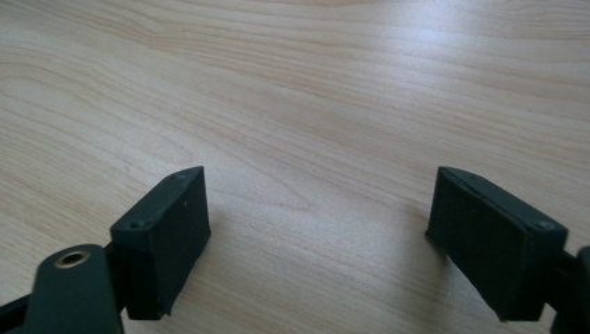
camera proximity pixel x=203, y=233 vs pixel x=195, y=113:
pixel x=203, y=233
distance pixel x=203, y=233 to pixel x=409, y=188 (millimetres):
73
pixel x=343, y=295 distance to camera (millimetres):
93
